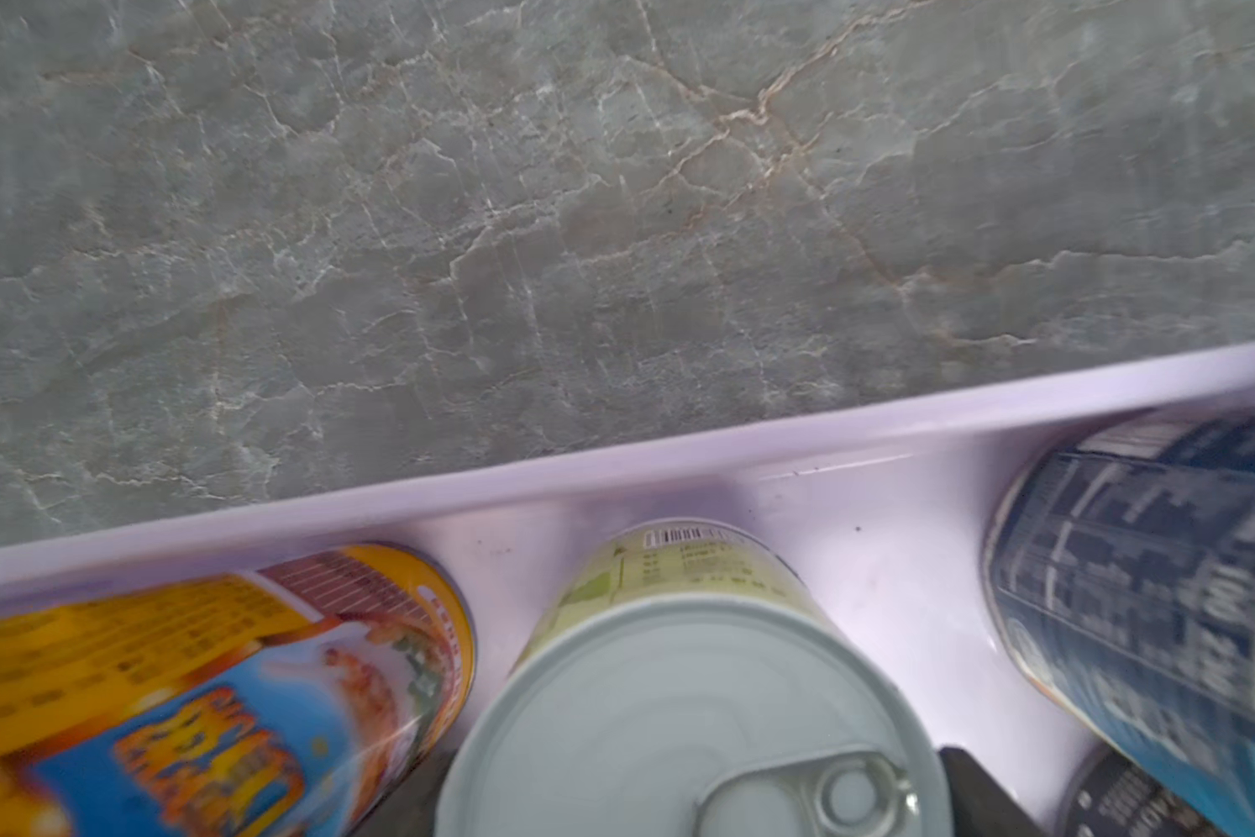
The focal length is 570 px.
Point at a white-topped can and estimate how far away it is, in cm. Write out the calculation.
Position in the image: (691, 808)
Endpoints: (464, 744), (932, 744)
Size in pixels = 932 - 464 = 468 px
True size: about 6.5 cm
Depth = focal length * true size / size in pixels = 570 * 6.5 / 468 = 7.9 cm
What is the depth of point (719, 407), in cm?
17.3
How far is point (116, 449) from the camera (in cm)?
18.7
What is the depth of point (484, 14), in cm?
17.5
